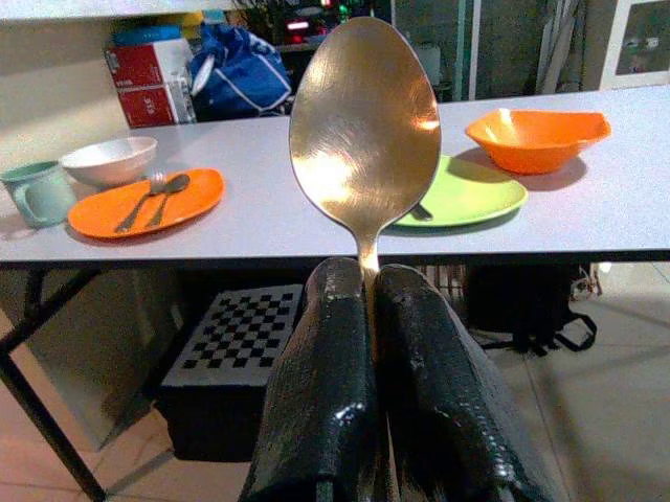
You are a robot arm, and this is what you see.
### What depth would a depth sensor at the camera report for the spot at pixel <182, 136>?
982 mm.

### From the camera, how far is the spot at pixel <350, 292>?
80 mm.

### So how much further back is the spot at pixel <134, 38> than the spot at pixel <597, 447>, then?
202 mm.

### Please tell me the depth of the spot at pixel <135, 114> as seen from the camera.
1170 mm.

